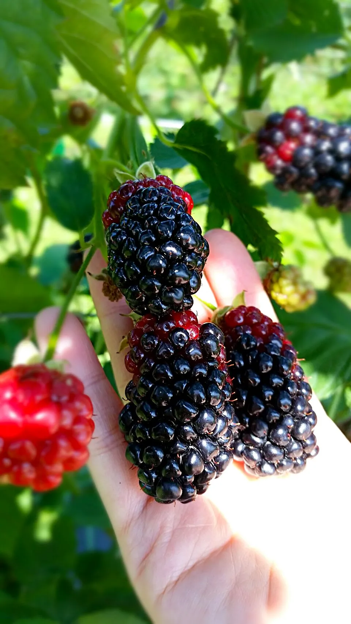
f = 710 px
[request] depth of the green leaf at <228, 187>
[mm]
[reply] Roughly 171 mm.
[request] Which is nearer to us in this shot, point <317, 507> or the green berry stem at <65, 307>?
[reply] Closer: the green berry stem at <65, 307>
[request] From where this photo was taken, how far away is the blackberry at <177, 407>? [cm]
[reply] I'd estimate 14.7 cm.
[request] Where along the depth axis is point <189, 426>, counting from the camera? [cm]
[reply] Depth: 14.8 cm.
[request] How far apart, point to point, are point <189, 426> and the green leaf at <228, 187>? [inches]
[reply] That's roughly 2.3 in.
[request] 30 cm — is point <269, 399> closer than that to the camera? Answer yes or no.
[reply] Yes.
